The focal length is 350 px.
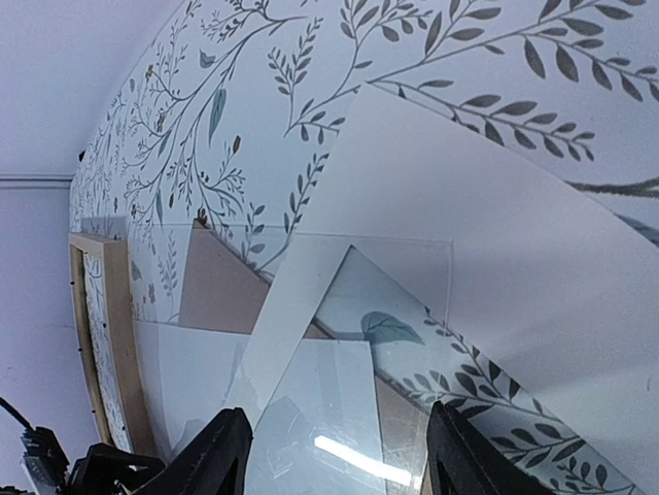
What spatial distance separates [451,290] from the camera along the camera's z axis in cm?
9.5

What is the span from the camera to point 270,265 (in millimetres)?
148

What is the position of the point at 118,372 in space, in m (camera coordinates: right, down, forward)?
(-0.210, 0.125, 0.288)

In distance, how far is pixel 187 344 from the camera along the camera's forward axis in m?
0.210

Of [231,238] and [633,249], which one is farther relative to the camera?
[231,238]

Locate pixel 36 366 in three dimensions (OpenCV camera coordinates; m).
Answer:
(-0.711, 0.290, 0.603)

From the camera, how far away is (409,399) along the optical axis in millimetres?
105

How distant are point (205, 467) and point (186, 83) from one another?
221 mm

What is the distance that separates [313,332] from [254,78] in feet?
0.389

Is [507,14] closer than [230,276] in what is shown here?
Yes

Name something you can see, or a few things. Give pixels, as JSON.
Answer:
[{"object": "clear sheet", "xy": [330, 402]}]

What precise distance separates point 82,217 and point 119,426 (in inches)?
13.97

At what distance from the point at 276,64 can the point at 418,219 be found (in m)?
0.097

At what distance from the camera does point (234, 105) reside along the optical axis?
164mm

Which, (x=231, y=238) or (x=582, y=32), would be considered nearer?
(x=582, y=32)

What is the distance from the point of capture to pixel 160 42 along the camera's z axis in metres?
0.246

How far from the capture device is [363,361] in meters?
0.117

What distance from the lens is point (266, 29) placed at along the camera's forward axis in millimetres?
146
